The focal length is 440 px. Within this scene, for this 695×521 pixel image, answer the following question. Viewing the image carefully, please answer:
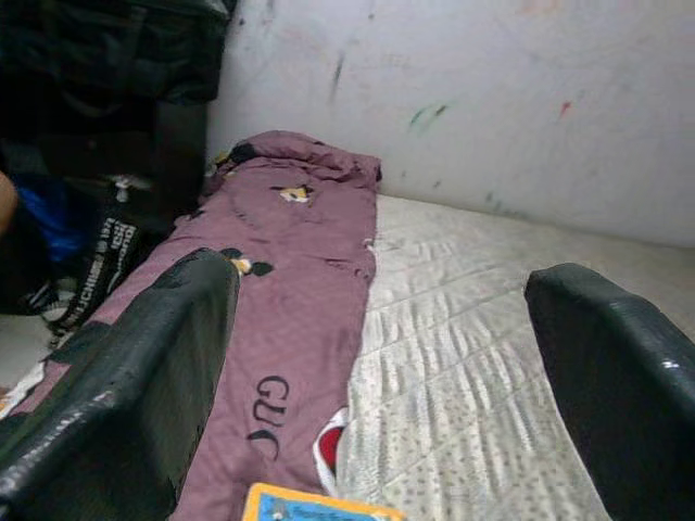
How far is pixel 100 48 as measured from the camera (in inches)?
38.60

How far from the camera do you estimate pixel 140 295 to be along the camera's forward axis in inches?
2.91

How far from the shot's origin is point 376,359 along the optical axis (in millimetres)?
712

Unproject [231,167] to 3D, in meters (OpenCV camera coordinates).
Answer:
(-0.366, -0.279, 1.392)

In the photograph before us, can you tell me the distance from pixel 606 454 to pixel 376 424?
551 mm

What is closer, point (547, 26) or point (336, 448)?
point (336, 448)

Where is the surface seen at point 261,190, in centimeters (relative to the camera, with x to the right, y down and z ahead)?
(-24.4, -18.5, 123.9)

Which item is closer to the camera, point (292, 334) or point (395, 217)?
point (292, 334)

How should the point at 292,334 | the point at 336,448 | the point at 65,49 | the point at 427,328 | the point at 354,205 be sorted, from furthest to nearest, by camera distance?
the point at 354,205
the point at 65,49
the point at 427,328
the point at 292,334
the point at 336,448

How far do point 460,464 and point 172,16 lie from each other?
104.1 cm

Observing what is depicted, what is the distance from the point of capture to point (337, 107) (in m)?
1.428

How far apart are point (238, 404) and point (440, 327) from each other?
0.421 meters

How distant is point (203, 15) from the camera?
1.025m

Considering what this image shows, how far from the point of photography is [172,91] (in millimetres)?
1048

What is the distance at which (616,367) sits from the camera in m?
0.071

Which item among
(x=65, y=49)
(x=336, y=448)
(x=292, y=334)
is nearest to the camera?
(x=336, y=448)

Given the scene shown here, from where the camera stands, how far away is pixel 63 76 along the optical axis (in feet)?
3.275

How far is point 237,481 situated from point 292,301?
37.4 centimetres

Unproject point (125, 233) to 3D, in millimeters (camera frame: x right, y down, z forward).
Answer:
(-572, -59, 1137)

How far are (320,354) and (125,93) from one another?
79.5cm

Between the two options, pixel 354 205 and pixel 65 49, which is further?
pixel 354 205

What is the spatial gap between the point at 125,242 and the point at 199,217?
255mm

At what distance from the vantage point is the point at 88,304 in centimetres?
114.8
